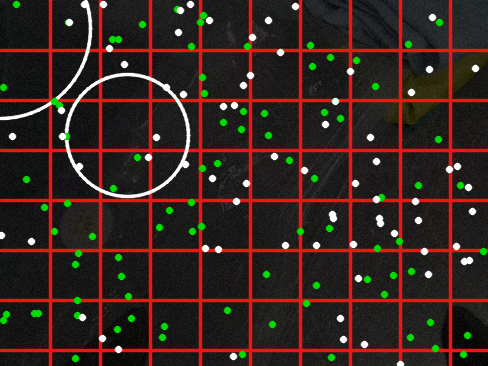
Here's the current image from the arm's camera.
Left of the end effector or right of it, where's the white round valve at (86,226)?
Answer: left
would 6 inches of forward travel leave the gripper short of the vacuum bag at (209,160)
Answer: yes
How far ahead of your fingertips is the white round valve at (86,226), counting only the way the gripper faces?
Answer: 8.1 inches
